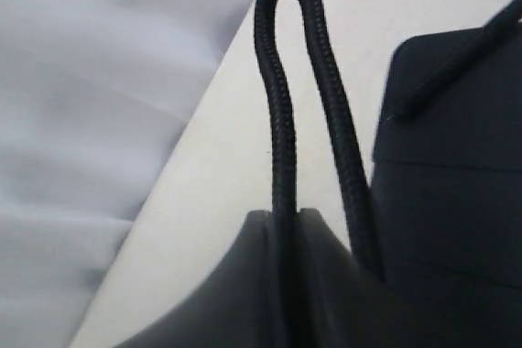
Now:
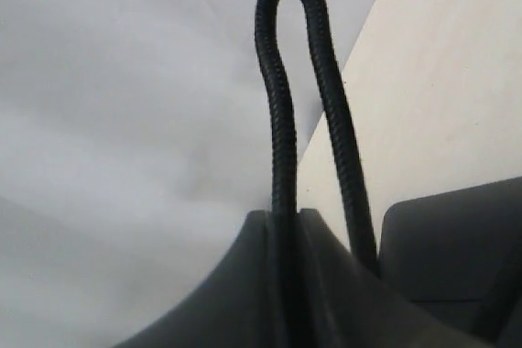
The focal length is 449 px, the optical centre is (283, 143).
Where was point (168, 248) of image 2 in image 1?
[102, 65]
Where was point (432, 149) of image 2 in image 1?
out of view
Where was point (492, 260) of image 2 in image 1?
out of view
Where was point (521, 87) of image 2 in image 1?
out of view
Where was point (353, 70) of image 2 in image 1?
out of view
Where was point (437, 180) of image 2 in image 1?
[453, 11]
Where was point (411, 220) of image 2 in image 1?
[440, 54]
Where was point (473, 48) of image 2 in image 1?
out of view
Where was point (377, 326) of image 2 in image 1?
on the gripper
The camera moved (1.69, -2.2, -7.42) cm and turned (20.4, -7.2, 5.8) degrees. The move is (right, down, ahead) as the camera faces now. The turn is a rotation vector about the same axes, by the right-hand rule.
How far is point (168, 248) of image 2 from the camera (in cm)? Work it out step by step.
Same point in image 1: (102, 65)
Lens distortion: small
Corrected for the turn = (102, 65) rotated by (-20.4, 7.2, -5.8) degrees = (165, 242)
Disparity in y = 242 − 248 = -6 px, too small to triangulate
Estimated depth ≈ 49.4 cm
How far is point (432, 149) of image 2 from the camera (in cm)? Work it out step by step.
Same point in image 1: out of view, so can't triangulate
Estimated depth ≈ 37.6 cm
